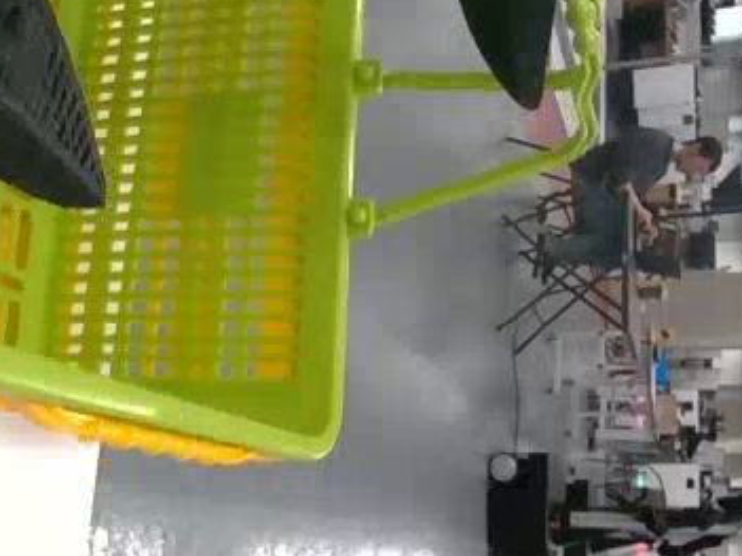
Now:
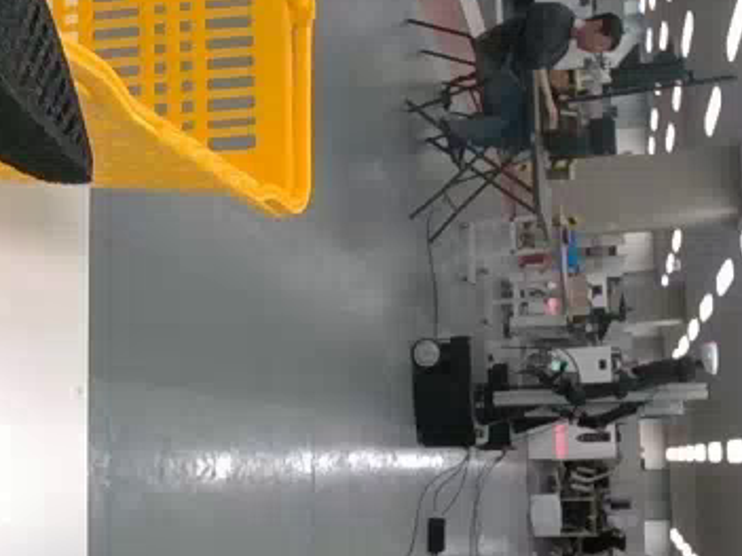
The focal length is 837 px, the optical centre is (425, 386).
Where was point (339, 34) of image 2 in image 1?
[437, 153]
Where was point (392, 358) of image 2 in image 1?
[467, 470]
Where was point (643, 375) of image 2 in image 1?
[730, 508]
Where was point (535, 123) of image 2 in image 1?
[628, 243]
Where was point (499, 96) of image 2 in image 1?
[595, 212]
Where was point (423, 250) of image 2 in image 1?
[508, 362]
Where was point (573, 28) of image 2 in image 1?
[672, 151]
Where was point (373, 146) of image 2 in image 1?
[463, 260]
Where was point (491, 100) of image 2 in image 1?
[586, 216]
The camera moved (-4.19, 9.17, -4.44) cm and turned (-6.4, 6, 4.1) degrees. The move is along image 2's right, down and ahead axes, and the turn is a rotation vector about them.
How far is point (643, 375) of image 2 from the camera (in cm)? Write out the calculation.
Match in image 1: (730, 508)
Lens distortion: small
Without the rotation = (730, 508) rotated by (6.4, -6, -4.1) degrees = (636, 393)
Parallax in y = 393 − 375 = 18 px
Pixels from centre = 393 − 386 = 7 px
Depth = (focal length × move down − pixels from centre × move ahead) / parallax = (837 × 9.17 − 7 × (-4.44)) / 18 = (7675.29 − (-31.08)) / 18 = 7706.37 / 18 = 428.1 cm
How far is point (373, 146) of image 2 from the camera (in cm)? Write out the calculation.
Match in image 1: (463, 260)
Lens distortion: small
Without the rotation = (463, 260) rotated by (6.4, -6, -4.1) degrees = (362, 163)
Parallax in y = 163 − 146 = 17 px
Pixels from centre = 163 − 386 = -223 px
Depth = (focal length × move down − pixels from centre × move ahead) / parallax = (837 × 9.17 − (-223) × (-4.44)) / 17 = (7675.29 − 990.12) / 17 = 6685.17 / 17 = 393.2 cm
